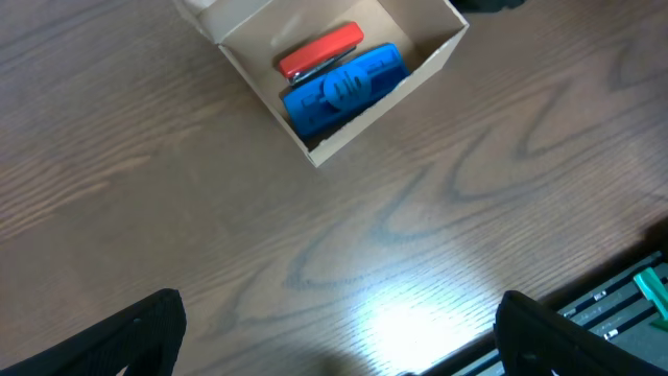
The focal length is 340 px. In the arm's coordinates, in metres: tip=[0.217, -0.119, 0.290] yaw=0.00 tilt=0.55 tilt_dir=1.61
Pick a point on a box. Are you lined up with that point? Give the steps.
Box: at (258, 29)
Where the gripper would land: (341, 241)
Gap right in the picture ≈ -0.086 m
Gap up in the picture ≈ 0.218 m
Picture right, in the arm's axes = (cos(yaw), sin(yaw)) = (cos(0.00), sin(0.00)) = (1.000, 0.000)
Picture up, in the arm's axes = (-sin(yaw), cos(yaw)) = (0.000, 1.000)
Move = gap right × picture right + gap up × picture up = -0.086 × (1.000, 0.000) + 0.218 × (0.000, 1.000) = (-0.086, 0.218) m
Goal = tip + move = (0.217, -0.119) + (-0.086, 0.218) = (0.131, 0.099) m
Distance to move = √((-0.086)² + 0.218²) = 0.234 m
Lined up (within 0.02 m)? 0.234 ≥ 0.02, so no
